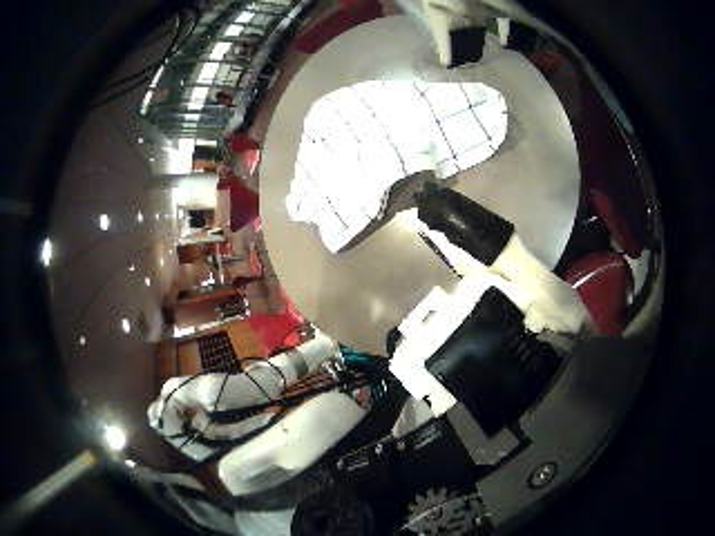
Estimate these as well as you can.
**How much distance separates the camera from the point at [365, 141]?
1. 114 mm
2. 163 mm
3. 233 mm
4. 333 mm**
3

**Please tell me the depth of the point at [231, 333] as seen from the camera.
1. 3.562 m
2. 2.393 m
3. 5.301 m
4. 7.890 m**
1

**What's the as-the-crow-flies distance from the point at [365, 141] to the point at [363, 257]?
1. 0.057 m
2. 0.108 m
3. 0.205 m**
3

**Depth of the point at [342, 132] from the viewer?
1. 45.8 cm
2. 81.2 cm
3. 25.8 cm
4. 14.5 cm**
3

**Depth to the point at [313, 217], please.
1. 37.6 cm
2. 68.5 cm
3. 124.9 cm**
1

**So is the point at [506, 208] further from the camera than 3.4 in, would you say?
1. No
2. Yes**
2

